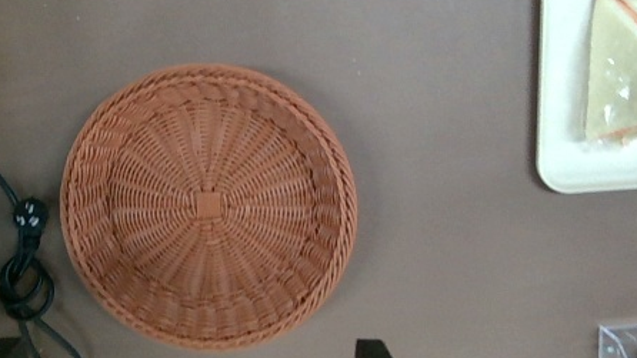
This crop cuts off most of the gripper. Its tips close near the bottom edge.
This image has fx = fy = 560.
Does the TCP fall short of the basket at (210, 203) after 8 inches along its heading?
yes

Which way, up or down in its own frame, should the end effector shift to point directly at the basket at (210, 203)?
down

